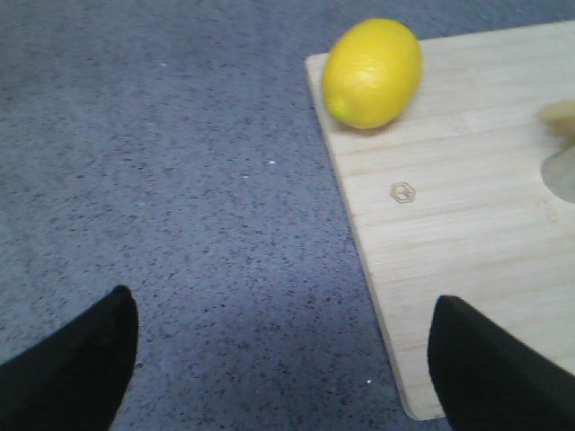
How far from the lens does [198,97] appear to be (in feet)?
1.215

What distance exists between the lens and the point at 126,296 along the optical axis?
4.05 inches

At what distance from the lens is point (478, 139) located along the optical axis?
1.106 ft

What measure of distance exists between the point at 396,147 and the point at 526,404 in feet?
0.881

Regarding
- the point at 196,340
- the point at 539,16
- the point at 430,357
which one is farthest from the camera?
the point at 539,16

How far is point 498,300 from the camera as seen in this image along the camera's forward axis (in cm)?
28.1

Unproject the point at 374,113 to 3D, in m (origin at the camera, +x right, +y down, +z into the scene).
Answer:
(0.058, -0.057, 0.300)

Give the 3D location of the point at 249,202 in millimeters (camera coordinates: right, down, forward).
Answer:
(-29, 4, 327)

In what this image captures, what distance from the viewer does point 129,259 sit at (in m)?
0.305

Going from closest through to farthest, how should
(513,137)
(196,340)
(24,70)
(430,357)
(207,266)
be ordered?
(430,357)
(196,340)
(207,266)
(513,137)
(24,70)

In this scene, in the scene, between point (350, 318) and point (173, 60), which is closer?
point (350, 318)

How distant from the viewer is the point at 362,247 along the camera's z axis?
29.4 cm

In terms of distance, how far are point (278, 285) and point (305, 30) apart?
0.790ft

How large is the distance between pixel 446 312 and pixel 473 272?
204 millimetres

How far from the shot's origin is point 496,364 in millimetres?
84

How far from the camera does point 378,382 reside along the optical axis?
27.3cm

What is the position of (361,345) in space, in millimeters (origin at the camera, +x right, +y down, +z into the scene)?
(47, 94, 283)

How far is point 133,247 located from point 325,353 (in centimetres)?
14.9

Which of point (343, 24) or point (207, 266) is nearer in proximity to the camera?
point (207, 266)

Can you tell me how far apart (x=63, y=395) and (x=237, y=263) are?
230mm

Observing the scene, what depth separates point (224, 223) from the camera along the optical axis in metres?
0.319

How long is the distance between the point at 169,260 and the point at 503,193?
0.239 m
